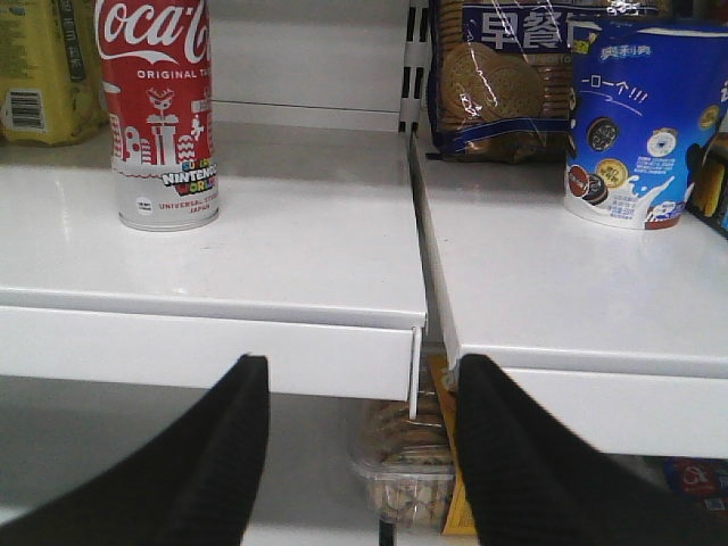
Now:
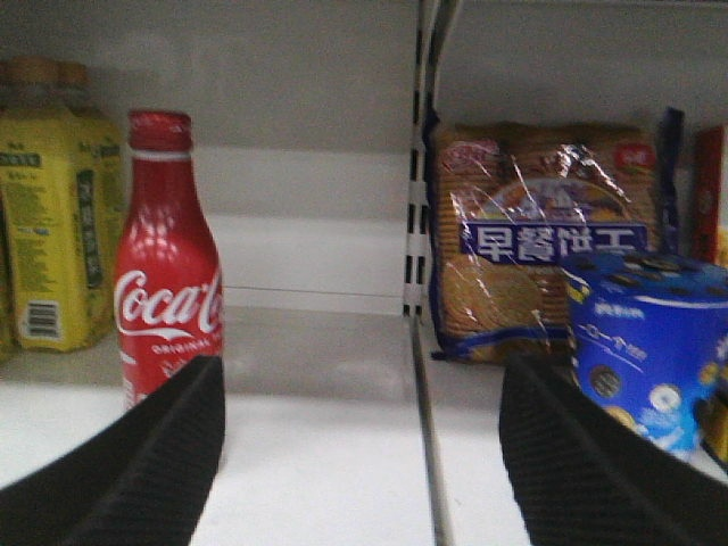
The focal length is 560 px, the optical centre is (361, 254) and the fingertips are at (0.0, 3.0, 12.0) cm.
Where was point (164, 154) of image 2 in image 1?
out of view
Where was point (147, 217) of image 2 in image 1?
out of view
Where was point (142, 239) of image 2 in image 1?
out of view
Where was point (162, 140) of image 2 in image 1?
out of view
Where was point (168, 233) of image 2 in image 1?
out of view
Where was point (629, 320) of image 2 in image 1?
[635, 59]
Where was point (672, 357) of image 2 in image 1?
[675, 96]
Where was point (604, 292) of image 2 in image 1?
[613, 30]
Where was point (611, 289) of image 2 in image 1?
[620, 25]
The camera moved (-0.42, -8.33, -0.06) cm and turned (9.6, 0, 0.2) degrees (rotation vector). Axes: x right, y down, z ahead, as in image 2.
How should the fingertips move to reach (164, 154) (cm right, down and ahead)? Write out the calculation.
Match in image 1: out of view, so can't triangulate
Depth by eye ≈ 26.1 cm
Right of the camera = (x - centre x) · depth / focal length = (164 - 361) · 26.1 / 560 = -9.2 cm
Down from the camera = (y - centre y) · depth / focal length = (154 - 254) · 26.1 / 560 = -4.7 cm
From the fingertips = (right, down, depth) - fingertips = (-9.2, -4.7, 26.1) - (0.0, 3.0, 12.0) = (-9.2, -7.7, 14.1) cm
Would the fingertips close on that exact spot? no
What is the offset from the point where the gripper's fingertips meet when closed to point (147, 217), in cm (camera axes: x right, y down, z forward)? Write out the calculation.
Match in image 1: out of view, so can't triangulate
Depth by eye ≈ 26.4 cm
Right of the camera = (x - centre x) · depth / focal length = (147 - 361) · 26.4 / 560 = -10.1 cm
Down from the camera = (y - centre y) · depth / focal length = (217 - 254) · 26.4 / 560 = -1.7 cm
From the fingertips = (right, down, depth) - fingertips = (-10.1, -1.7, 26.4) - (0.0, 3.0, 12.0) = (-10.1, -4.7, 14.4) cm
Would the fingertips close on that exact spot? no
